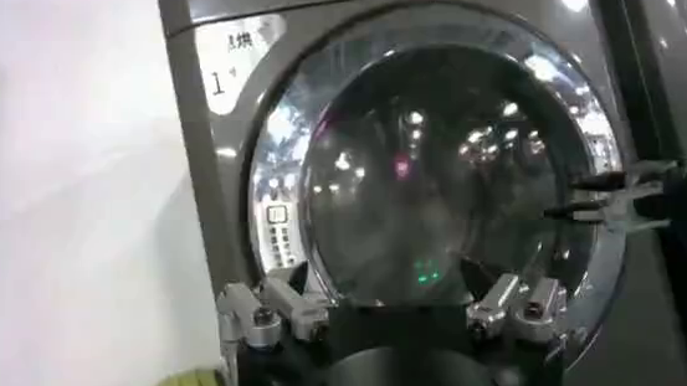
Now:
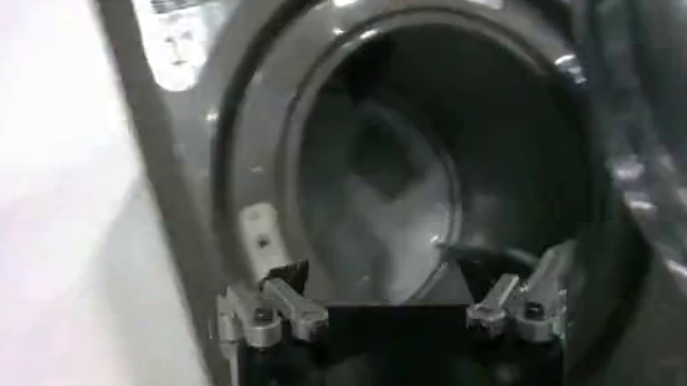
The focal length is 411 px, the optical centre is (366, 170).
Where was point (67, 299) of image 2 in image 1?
[125, 259]
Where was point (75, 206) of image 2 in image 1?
[138, 182]
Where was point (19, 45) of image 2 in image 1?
[108, 42]
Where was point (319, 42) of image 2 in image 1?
[334, 82]
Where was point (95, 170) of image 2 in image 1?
[156, 153]
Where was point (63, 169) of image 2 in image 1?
[132, 150]
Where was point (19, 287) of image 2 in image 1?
[90, 244]
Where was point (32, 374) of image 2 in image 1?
[94, 316]
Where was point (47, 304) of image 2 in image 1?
[109, 261]
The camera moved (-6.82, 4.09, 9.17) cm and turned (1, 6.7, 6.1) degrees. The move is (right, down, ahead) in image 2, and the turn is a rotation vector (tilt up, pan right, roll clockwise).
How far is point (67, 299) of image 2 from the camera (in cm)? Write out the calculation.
In image 1: (125, 259)
Lens distortion: small
With the camera's turn undone = (125, 259) rotated by (-1, -6.7, -6.1) degrees = (67, 304)
Disparity in y = 304 - 299 = 5 px, too small to triangulate
Estimated depth ≈ 90.4 cm
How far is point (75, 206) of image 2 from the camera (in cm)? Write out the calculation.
In image 1: (138, 182)
Lens distortion: small
With the camera's turn undone = (138, 182) rotated by (-1, -6.7, -6.1) degrees = (73, 219)
Disparity in y = 219 - 206 = 13 px
Pixels from centre = 219 - 170 = 49 px
Depth = (focal length * move down - pixels from centre * move ahead) / disparity = (411 * 4.09 - 49 * 9.17) / 13 = (1680.99 - 449.33) / 13 = 1231.66 / 13 = 94.7 cm
